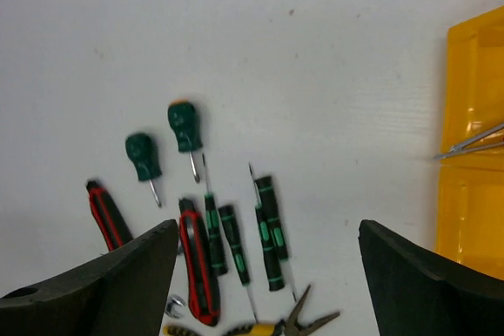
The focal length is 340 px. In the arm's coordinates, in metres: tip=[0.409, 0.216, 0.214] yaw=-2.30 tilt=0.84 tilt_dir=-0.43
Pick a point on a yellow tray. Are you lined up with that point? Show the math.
Yellow tray: pixel (489, 216)
Going straight down, the gripper lands at: (337, 184)
Error right in the image ≈ 0.143 m
Error up in the image ≈ -0.028 m
Image right, in the arm's axes = (cos(yaw), sin(yaw)) = (cos(-2.30), sin(-2.30)) = (-0.666, -0.746)
Image up, in the arm's axes = (-sin(yaw), cos(yaw)) = (0.746, -0.666)
Move = error right × image right + error up × image up = 0.143 × (-0.666, -0.746) + (-0.028) × (0.746, -0.666) = (-0.116, -0.088) m
Goal = tip + move = (0.409, 0.216) + (-0.116, -0.088) = (0.293, 0.128) m
Distance to move = √((-0.116)² + (-0.088)²) = 0.146 m
Lined up (within 0.02 m)? 0.146 ≥ 0.02, so no
